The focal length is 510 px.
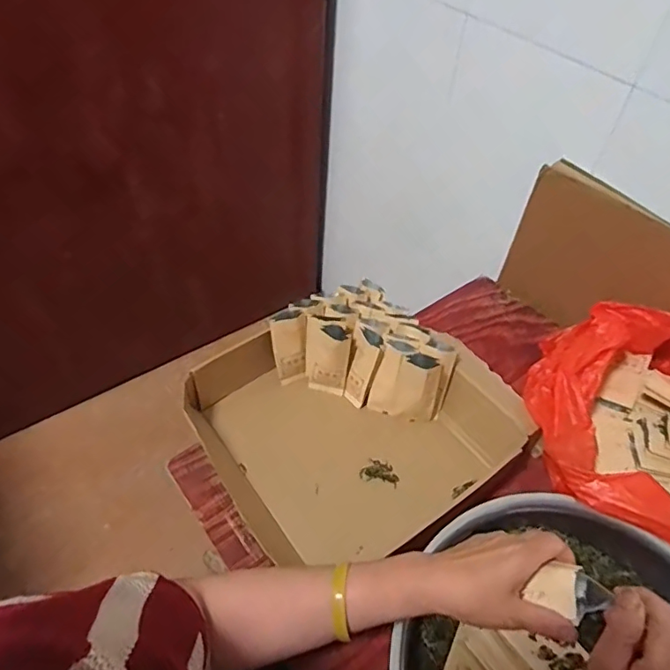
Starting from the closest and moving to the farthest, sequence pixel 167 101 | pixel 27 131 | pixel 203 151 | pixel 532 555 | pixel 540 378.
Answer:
pixel 532 555, pixel 540 378, pixel 27 131, pixel 167 101, pixel 203 151

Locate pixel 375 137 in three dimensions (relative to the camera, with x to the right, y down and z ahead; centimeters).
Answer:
(8.4, -40.4, 105.7)

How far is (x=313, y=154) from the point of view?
1.115m

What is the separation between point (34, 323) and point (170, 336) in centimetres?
28.3

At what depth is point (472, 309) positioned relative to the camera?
85.3 centimetres

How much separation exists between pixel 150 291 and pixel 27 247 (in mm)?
255

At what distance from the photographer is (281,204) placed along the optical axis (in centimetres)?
115.4

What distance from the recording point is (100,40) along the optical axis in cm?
76.2

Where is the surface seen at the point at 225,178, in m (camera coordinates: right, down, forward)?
(-0.227, -0.323, 1.064)

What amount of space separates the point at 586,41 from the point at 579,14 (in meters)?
0.036

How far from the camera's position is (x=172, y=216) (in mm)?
1060

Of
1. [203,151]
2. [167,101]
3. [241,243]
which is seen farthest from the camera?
[241,243]

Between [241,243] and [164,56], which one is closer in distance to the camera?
[164,56]

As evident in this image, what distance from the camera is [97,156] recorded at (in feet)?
2.964

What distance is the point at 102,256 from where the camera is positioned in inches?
40.87

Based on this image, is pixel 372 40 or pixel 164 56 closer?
pixel 164 56

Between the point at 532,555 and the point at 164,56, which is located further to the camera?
the point at 164,56

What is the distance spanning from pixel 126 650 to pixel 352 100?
1026 mm

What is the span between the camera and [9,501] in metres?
1.100

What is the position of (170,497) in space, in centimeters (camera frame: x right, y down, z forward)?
(-35.1, 34.7, 109.9)

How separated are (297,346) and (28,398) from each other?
0.762 m

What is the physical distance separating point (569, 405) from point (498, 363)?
0.631ft

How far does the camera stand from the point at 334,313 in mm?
700
